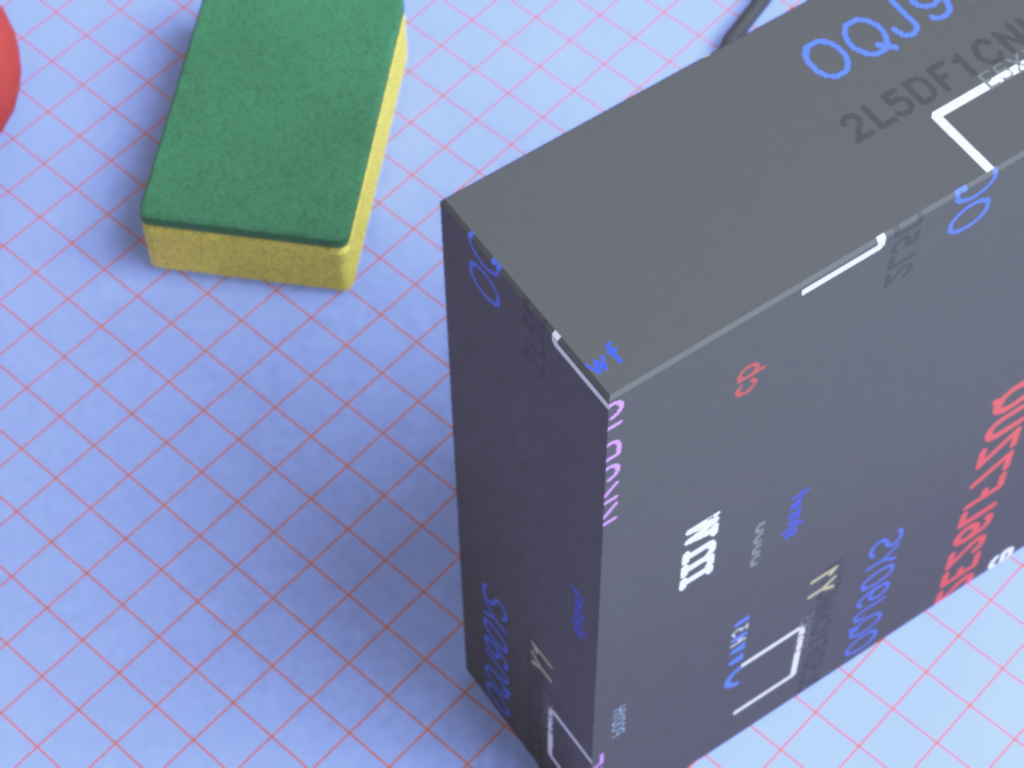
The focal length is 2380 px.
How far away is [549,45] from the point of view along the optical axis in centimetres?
78.8

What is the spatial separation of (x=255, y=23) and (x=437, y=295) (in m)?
0.11

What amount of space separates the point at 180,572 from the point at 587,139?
244mm

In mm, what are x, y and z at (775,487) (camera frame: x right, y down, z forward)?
(60, 23, 538)

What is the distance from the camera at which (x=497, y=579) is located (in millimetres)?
589

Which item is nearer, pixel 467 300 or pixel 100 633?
pixel 467 300

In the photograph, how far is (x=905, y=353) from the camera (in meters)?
0.53

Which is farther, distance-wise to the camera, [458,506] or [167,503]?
[167,503]

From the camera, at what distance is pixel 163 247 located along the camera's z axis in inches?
28.66

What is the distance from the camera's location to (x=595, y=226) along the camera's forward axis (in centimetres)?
47.8

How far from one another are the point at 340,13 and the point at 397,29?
19mm

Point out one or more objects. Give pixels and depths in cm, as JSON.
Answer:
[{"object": "sponge", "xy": [276, 140], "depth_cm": 73.0}]

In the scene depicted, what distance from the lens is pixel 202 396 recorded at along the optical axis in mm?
714

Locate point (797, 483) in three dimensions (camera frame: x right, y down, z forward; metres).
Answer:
(0.065, 0.023, 0.545)

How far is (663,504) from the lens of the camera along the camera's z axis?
508mm

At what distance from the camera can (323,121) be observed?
734 mm

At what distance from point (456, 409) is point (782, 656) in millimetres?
133

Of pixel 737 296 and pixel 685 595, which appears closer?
pixel 737 296
